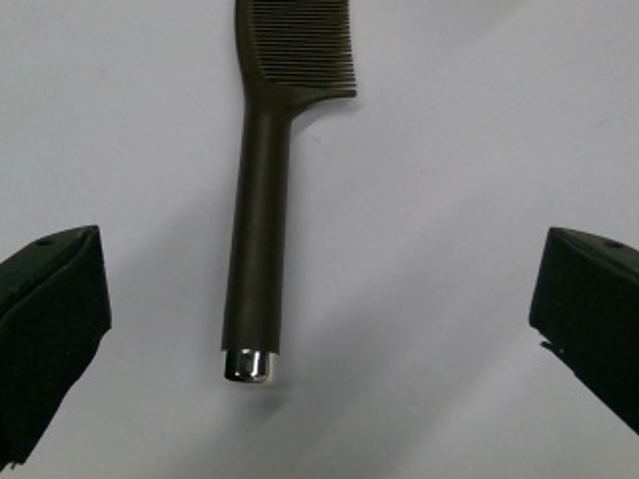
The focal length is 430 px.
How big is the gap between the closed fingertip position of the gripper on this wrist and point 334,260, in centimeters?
4.2

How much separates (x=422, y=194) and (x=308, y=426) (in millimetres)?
90

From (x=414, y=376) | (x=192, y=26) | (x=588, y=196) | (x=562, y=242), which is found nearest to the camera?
(x=562, y=242)

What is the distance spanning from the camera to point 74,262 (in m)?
0.077

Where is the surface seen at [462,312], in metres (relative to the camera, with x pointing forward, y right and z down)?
(0.149, 0.048, 0.025)

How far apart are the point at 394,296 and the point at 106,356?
10.1 centimetres

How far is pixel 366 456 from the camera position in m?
0.135

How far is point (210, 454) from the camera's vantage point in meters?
0.135

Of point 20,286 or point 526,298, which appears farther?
point 526,298

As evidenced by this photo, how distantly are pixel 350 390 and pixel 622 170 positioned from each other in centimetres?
12.7

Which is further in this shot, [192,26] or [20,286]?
[192,26]

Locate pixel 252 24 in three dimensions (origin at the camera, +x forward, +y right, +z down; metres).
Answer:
(0.178, -0.028, -0.090)

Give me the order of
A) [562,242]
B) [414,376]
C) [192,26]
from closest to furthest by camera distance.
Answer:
1. [562,242]
2. [414,376]
3. [192,26]

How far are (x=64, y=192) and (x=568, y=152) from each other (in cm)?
19.5

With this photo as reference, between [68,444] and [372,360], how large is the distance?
0.339 ft

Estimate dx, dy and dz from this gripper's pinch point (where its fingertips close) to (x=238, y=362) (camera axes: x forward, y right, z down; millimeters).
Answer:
(16, -27, 31)

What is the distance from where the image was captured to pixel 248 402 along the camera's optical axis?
0.458 feet

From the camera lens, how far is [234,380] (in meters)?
0.128

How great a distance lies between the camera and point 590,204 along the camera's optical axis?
6.36 inches

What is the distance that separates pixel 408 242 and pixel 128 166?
4.45 inches

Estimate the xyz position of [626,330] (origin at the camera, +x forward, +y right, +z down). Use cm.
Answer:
(7.2, 4.9, 1.4)

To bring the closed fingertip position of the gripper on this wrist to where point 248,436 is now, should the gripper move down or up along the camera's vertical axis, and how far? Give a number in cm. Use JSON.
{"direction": "down", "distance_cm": 5.6}

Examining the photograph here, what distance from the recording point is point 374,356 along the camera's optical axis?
14.4 cm

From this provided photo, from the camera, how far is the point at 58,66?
0.186 meters

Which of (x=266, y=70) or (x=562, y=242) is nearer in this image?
(x=562, y=242)

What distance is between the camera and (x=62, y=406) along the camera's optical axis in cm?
13.9

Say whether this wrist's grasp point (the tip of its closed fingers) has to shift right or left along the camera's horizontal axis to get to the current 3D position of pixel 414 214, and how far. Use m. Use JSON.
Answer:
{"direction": "right", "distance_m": 0.032}
